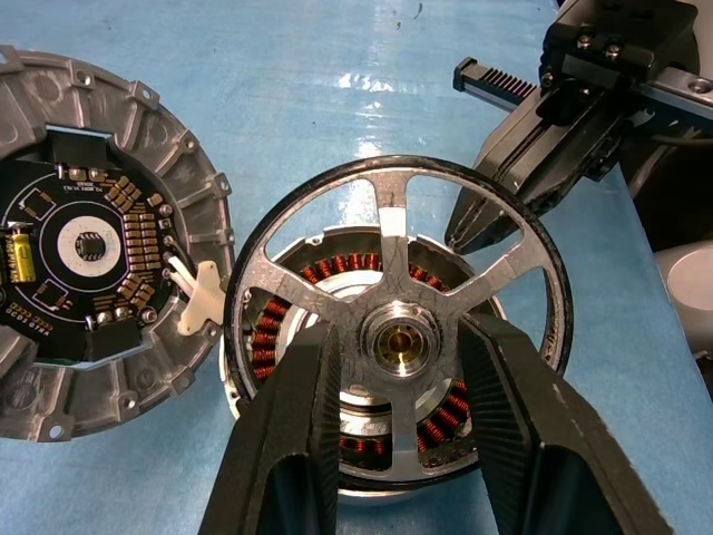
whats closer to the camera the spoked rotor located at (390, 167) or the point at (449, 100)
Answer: the spoked rotor located at (390, 167)
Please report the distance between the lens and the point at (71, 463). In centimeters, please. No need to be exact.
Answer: ~15 cm
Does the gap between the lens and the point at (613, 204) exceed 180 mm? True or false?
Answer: true
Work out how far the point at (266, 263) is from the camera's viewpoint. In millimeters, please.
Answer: ~99 mm
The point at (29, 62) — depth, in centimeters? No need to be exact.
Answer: ~11 cm
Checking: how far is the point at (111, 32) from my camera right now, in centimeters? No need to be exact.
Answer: ~30 cm
